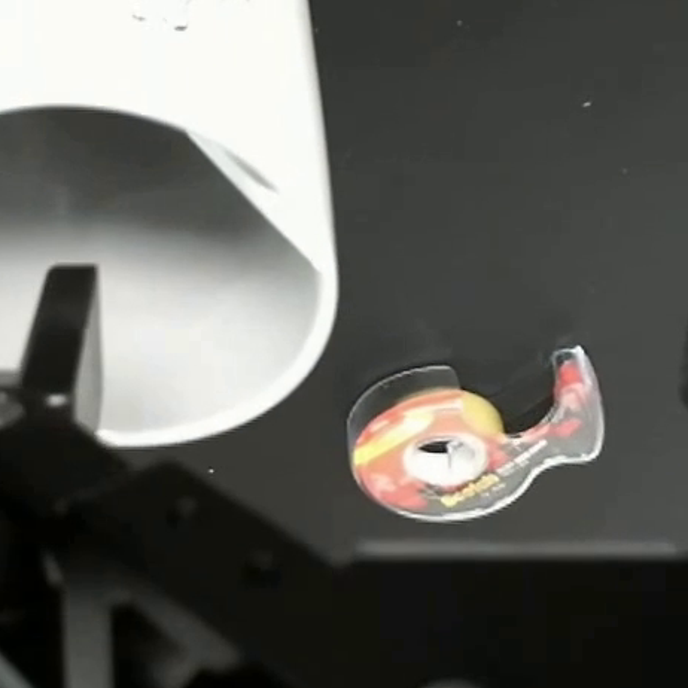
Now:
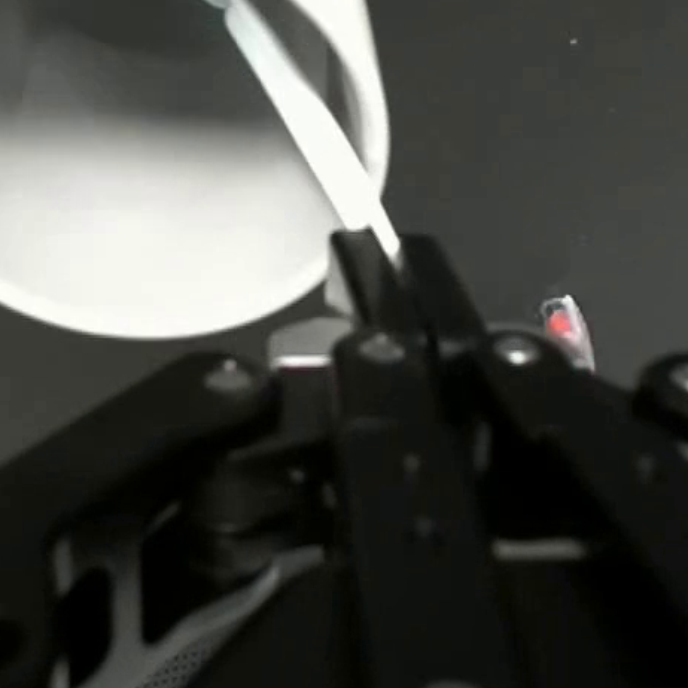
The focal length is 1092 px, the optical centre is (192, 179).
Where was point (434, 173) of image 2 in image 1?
[441, 228]
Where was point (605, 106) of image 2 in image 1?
[611, 167]
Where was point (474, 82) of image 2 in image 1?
[482, 142]
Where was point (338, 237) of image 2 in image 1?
moved
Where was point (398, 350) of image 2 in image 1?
on the gripper
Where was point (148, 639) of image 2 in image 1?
on the gripper
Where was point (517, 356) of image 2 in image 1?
on the gripper
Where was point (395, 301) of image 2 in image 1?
on the gripper
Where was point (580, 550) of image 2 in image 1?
on the gripper
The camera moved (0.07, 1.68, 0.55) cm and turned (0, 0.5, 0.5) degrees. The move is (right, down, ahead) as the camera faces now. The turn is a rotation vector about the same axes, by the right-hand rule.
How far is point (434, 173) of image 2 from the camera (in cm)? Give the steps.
In image 1: (441, 228)
Lens distortion: small
Without the rotation = (441, 228) rotated by (0, -0.5, -0.5) degrees = (431, 226)
Disparity in y = 226 − 173 = 53 px
Pixels from centre = 226 − 179 = 47 px
Depth = (focal length × move down − pixels from centre × move ahead) ÷ disparity = (1092 × 1.68 − 47 × 0.55) ÷ 53 = (1834.56 − 25.85) ÷ 53 = 1808.71 ÷ 53 = 34.1 cm
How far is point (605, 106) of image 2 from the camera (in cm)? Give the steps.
In image 1: (611, 167)
Lens distortion: small
Without the rotation = (611, 167) rotated by (0, -0.5, -0.5) degrees = (600, 163)
Disparity in y = 163 − 106 = 57 px
Pixels from centre = 163 − 179 = -16 px
Depth = (focal length × move down − pixels from centre × move ahead) ÷ disparity = (1092 × 1.68 − (-16) × 0.55) ÷ 57 = (1834.56 − (-8.8)) ÷ 57 = 1843.36 ÷ 57 = 32.3 cm
